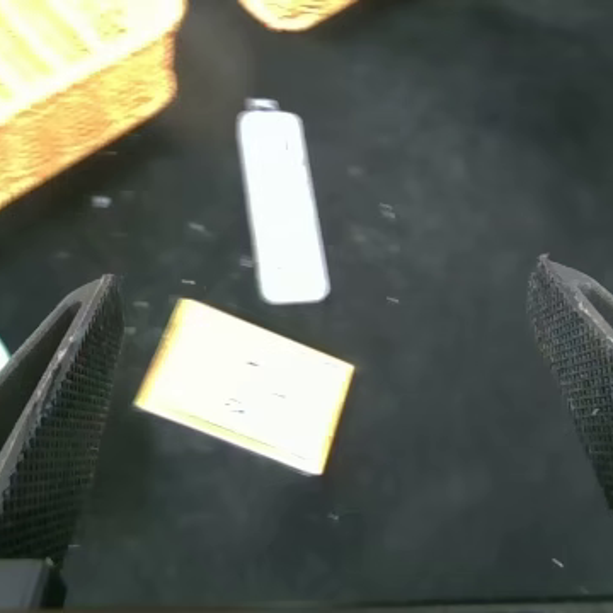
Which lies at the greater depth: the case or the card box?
the case

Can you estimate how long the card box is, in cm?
10.0 cm

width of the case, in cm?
4.4 cm

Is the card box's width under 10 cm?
yep

